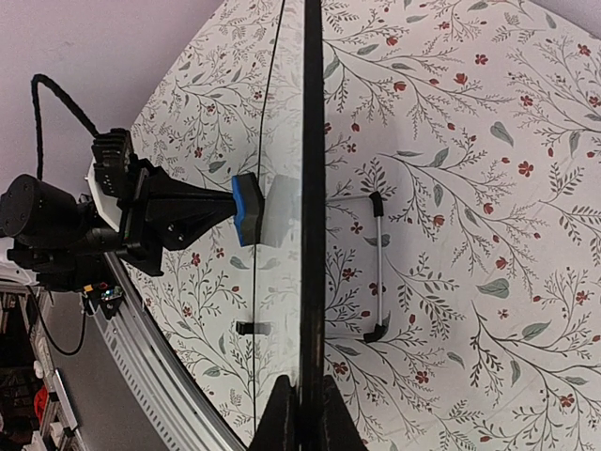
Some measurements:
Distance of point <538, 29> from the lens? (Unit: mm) 271
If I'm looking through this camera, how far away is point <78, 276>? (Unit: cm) 45.8
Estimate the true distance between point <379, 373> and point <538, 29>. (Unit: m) 0.451
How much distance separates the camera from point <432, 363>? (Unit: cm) 28.1
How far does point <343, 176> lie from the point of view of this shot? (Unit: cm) 35.7
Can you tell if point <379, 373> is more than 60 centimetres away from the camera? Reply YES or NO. NO
